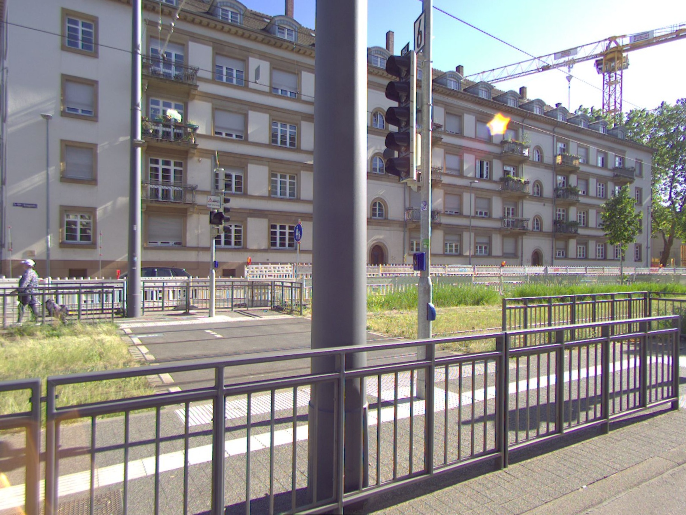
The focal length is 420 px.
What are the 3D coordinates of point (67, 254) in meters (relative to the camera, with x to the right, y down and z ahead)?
(-13.84, -0.12, 20.47)

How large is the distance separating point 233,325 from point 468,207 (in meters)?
29.7

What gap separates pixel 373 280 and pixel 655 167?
177 ft

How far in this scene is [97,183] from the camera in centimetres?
2119

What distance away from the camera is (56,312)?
31.0 feet

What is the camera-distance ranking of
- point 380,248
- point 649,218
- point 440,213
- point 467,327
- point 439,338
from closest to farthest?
point 439,338 → point 467,327 → point 380,248 → point 440,213 → point 649,218

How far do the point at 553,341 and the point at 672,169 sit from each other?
58.7 m

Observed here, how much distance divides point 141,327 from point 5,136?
16508 mm

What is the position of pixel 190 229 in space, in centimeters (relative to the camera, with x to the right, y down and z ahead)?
(-875, -155, 2378)

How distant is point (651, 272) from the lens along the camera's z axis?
2996cm

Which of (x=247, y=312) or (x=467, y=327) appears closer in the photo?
(x=467, y=327)

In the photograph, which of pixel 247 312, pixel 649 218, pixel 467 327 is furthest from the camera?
pixel 649 218

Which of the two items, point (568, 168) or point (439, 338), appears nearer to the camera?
point (439, 338)

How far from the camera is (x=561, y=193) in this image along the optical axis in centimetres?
4241

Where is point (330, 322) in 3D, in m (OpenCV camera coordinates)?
(-0.32, 1.58, 10.56)

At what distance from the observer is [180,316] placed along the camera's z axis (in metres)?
11.4

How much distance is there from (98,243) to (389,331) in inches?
712

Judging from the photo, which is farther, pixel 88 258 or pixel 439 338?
pixel 88 258

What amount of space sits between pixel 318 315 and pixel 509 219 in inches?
1200

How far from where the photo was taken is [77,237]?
24.8m

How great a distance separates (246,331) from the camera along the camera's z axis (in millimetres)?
8973

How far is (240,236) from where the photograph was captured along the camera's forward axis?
84.0 feet

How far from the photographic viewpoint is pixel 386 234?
3138 centimetres
